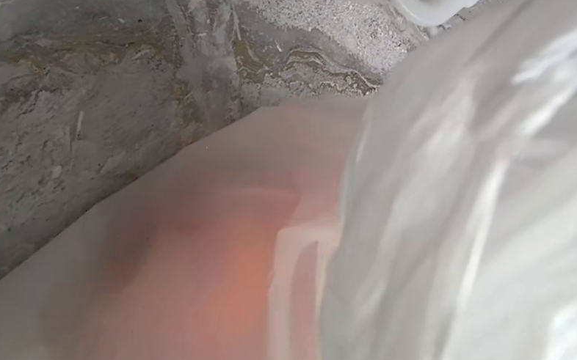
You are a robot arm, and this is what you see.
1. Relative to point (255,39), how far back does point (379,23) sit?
Along the optical axis, point (379,23) is offset behind point (255,39) by 6.1 cm.
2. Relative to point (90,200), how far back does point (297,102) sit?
Along the optical axis, point (297,102) is offset behind point (90,200) by 6.3 cm.
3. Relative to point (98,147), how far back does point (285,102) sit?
Along the optical axis, point (285,102) is offset behind point (98,147) by 5.8 cm.
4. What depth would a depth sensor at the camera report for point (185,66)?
The z-distance from the camera to point (185,66) is 30.1 cm.
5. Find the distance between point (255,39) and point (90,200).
A straight line from point (255,39) to point (90,200) would be 13.1 cm long.
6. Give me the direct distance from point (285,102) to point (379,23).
Measured in 3D, the distance from point (285,102) to point (379,23) is 11.4 cm.
